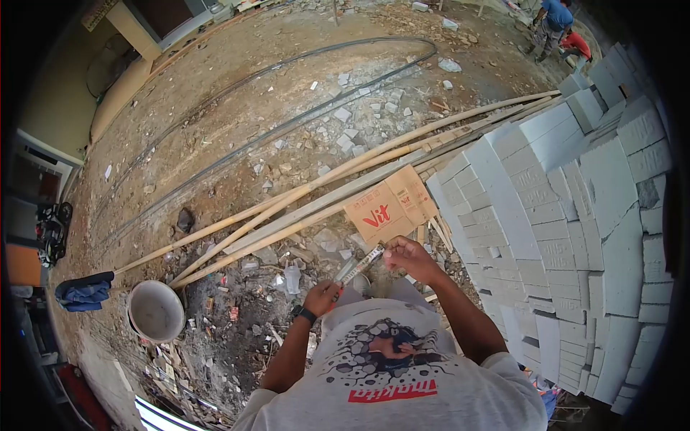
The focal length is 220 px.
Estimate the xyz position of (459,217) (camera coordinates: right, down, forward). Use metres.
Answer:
(0.721, -0.018, 1.261)

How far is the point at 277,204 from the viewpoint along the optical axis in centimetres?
157.7

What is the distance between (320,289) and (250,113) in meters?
1.931

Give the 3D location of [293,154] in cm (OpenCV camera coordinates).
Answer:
(-43.0, -54.5, 175.6)

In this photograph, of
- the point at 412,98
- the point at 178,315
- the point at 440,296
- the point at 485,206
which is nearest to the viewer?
the point at 440,296

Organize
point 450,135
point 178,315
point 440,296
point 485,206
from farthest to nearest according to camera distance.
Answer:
point 450,135 > point 178,315 > point 485,206 > point 440,296

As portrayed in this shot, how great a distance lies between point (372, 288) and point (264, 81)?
7.174 feet

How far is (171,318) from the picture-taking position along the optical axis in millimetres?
1153

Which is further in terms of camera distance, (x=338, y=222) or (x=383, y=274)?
(x=338, y=222)

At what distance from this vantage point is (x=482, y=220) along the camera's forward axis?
101.1 centimetres

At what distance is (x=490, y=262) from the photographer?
43.79 inches

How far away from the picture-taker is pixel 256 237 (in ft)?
4.980

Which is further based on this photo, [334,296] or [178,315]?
[178,315]

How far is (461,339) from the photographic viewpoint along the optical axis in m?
0.383

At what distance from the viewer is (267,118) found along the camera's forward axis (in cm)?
181.5

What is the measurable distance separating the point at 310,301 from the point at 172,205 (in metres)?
2.064

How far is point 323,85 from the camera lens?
72.39 inches

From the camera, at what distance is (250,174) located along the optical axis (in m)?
1.755

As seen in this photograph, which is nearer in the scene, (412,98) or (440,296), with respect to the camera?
(440,296)

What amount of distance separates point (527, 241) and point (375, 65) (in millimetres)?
2014

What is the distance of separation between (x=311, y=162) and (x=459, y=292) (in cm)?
154.6

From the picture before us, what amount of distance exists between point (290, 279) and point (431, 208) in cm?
110.2

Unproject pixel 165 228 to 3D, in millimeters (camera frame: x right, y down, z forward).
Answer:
(-1790, 88, 1664)
